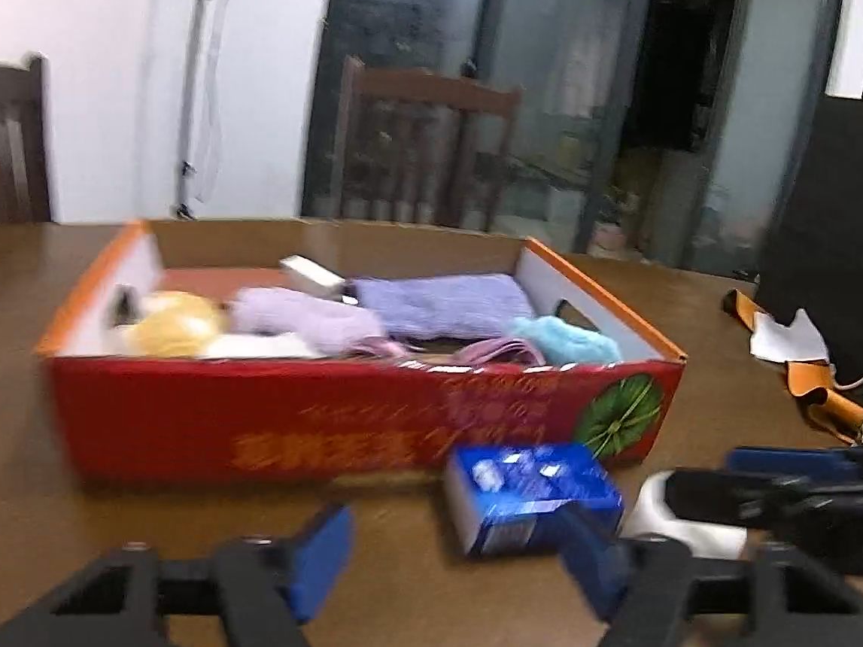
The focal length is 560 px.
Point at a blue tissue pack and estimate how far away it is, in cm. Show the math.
Position in the image: (502, 492)
Endpoints: (448, 503), (616, 489)
Size in the image = sqrt((616 - 448)^2 + (503 - 489)^2) = 169 px
True size ≈ 8.1 cm
Depth = focal length * true size / size in the image = 560 * 8.1 / 169 = 26.8 cm
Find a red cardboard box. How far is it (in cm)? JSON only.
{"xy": [156, 420], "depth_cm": 21.7}
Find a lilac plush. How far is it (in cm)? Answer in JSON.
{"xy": [331, 326], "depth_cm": 33.0}
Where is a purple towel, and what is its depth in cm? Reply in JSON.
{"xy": [465, 305], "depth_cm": 41.5}
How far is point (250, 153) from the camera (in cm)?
169.4
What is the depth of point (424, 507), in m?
0.267
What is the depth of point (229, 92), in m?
1.565
